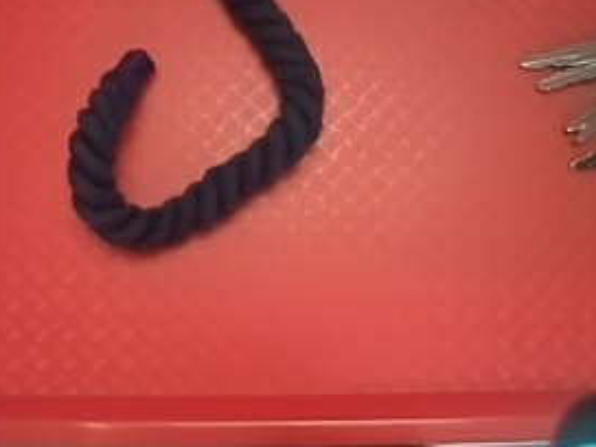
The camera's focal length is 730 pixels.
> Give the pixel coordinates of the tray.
277,349
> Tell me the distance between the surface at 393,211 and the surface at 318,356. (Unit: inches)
2.6
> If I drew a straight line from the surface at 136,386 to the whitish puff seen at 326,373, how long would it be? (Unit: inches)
Not found
